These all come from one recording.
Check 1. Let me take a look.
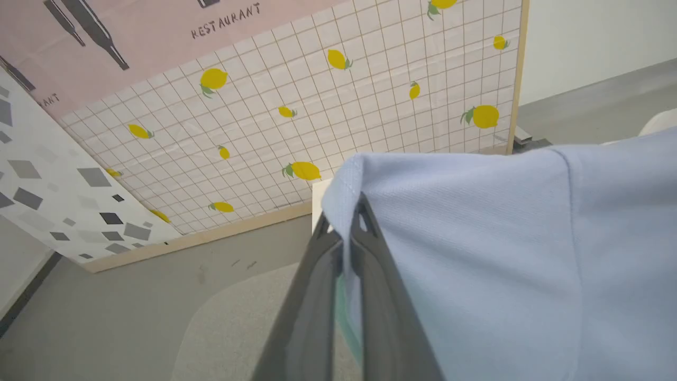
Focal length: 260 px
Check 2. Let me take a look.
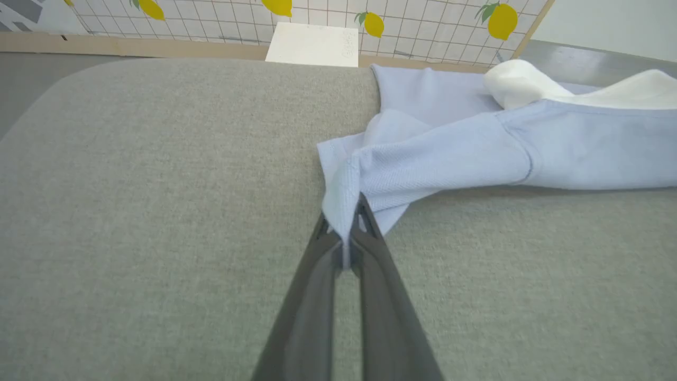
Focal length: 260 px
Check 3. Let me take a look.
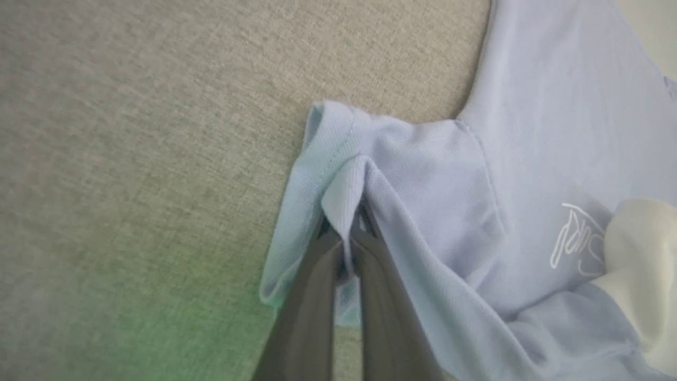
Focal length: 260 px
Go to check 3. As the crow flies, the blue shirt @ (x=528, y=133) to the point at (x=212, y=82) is 6.7 inches.
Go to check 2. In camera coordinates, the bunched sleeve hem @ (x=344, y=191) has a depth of 3.7 inches.
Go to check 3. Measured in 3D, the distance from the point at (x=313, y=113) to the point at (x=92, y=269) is 3.6 inches.
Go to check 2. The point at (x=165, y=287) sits 5.7 inches from the camera.
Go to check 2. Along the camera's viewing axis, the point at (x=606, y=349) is 5.3 inches out.
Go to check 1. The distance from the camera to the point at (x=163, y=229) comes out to 39.3 inches.
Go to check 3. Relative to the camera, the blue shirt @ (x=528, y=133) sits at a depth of 6.0 inches.
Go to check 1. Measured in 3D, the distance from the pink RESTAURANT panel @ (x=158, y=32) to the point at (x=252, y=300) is 24.7 inches.
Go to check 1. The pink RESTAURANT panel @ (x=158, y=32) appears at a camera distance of 23.0 inches.
